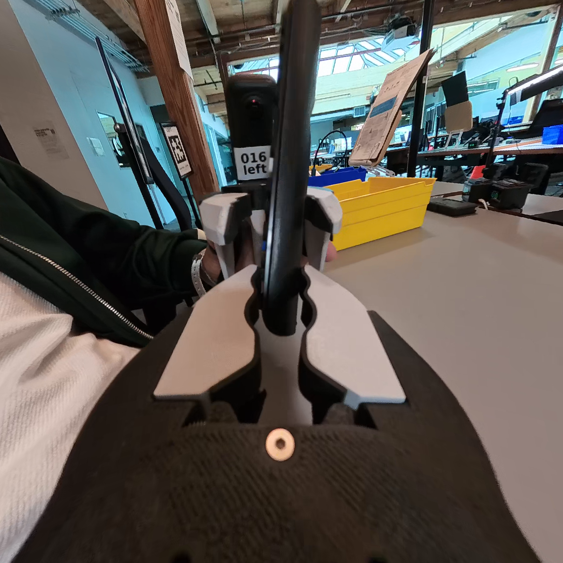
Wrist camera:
Q1. checking depth order, pixel (241, 193) or pixel (514, 271) nearer the camera? Answer in JSON.
A1. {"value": "pixel (241, 193)"}

Q2. Pixel (328, 357) is how far from the camera? Use mm. Roughly is fine. Answer in JSON.
A2. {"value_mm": 75}

Q3. Of the two, pixel (37, 450) and pixel (443, 240), which is closest to the camera? Answer in JSON.
A3. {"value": "pixel (37, 450)"}

Q4. In this photo, does pixel (25, 474) lie less than 330 millimeters from the point the shot was taken from? Answer in JSON.
A4. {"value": true}

Q5. Looking at this photo, what's the depth of pixel (133, 252)? Use mm. Roughly is fine. Answer in JSON.
A5. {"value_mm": 351}

Q6. Estimate the distance that separates pixel (443, 240) and pixel (328, 357). Use mm. Roughly is fine. Answer in JSON.
A6. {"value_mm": 502}

